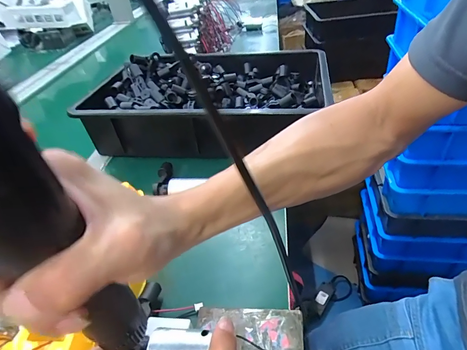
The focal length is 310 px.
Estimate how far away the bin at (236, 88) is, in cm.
57.0
